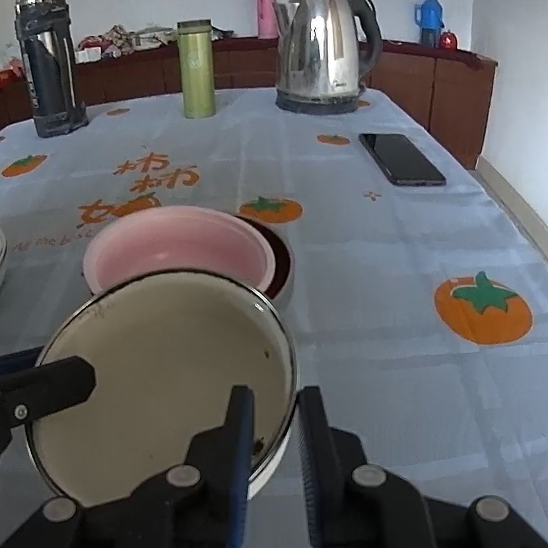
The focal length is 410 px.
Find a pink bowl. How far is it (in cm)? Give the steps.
Pixel: (177, 255)
Edges: (87, 248), (292, 255)
Apparent span = sqrt((292 - 87)^2 + (255 - 248)^2) = 205 px
Real span ≈ 12.9 cm
Distance from the camera = focal length * real span / apparent span = 410 * 12.9 / 205 = 25.8 cm
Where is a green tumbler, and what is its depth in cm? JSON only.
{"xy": [197, 66], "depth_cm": 61.3}
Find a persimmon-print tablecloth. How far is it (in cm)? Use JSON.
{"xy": [414, 374], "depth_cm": 24.8}
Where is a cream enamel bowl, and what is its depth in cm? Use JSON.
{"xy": [177, 374], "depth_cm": 16.0}
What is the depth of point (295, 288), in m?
0.313
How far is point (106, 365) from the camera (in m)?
0.160
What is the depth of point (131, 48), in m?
2.117
